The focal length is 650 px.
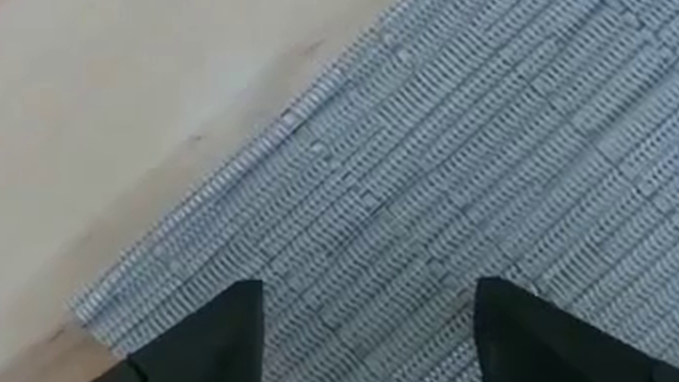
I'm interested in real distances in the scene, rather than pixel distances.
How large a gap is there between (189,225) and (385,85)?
1.69 inches

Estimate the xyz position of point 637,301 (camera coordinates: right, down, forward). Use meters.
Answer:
(0.051, 0.019, 0.113)

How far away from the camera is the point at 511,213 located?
0.114 meters

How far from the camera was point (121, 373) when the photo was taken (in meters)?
0.071

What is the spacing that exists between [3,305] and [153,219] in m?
0.032

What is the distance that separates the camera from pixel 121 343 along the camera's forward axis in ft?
0.379

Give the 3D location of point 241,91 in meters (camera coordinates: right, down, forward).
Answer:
(-0.018, -0.018, 0.117)

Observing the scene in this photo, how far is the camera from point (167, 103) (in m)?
0.117

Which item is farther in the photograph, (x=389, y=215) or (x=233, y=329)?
(x=389, y=215)

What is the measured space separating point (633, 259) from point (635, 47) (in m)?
0.037

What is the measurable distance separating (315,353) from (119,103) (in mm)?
57

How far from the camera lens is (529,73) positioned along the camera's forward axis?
0.377 feet

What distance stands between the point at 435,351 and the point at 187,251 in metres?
0.047

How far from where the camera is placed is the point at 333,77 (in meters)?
0.116

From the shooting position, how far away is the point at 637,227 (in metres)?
0.113

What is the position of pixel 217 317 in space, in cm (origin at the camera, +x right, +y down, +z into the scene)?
(-1.7, 1.7, 8.8)

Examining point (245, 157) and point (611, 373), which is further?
point (245, 157)

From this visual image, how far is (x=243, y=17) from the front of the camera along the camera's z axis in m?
0.117

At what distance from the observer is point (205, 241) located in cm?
11.5

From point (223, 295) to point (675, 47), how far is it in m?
0.088

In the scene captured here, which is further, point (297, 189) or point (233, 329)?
point (297, 189)
